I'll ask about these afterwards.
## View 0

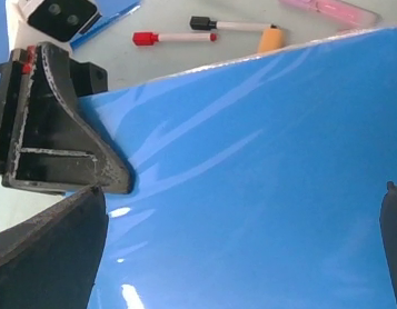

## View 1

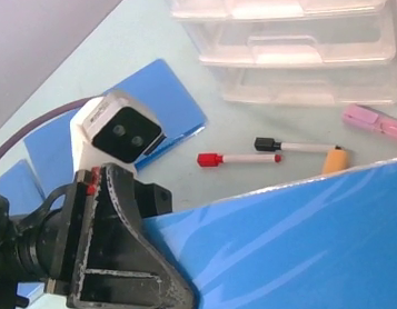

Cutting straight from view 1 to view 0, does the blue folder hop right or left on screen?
Left.
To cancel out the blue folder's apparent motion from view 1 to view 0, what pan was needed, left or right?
Left.
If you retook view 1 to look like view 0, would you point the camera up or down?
Down.
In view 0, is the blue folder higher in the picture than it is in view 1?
Yes.
